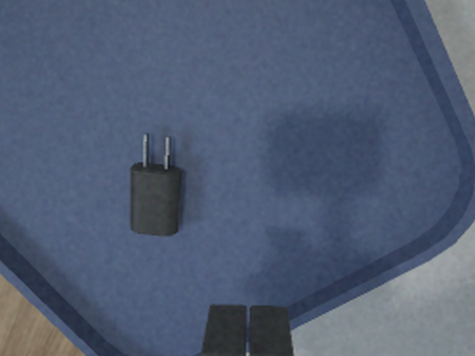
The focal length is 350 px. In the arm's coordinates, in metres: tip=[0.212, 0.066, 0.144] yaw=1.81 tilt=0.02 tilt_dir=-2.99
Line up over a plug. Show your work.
Plug: pixel (154, 194)
Going straight down, the gripper lands at: (251, 185)
Offset right in the image ≈ -0.056 m
Offset up in the image ≈ -0.002 m
Image right, in the arm's axes = (cos(yaw), sin(yaw)) = (cos(1.81), sin(1.81)) = (-0.237, 0.972)
Image up, in the arm's axes = (-sin(yaw), cos(yaw)) = (-0.972, -0.237)
Move = offset right × image right + offset up × image up = -0.056 × (-0.237, 0.972) + (-0.002) × (-0.972, -0.237) = (0.015, -0.054) m
Target = tip + move = (0.212, 0.066) + (0.015, -0.054) = (0.227, 0.012) m
Distance to move = √(0.015² + (-0.054)²) = 0.056 m
Lined up before the move (within 0.02 m)? 0.056 ≥ 0.02, so no
